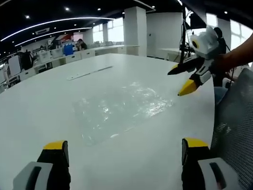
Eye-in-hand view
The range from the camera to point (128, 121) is 220 mm.
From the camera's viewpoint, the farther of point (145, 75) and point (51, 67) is point (51, 67).
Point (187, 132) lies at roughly 180 mm from the camera.
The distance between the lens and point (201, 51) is 191 mm.
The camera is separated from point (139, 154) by 150 mm.
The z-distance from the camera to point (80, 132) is 189 mm.
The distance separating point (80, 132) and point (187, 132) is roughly 227 mm.
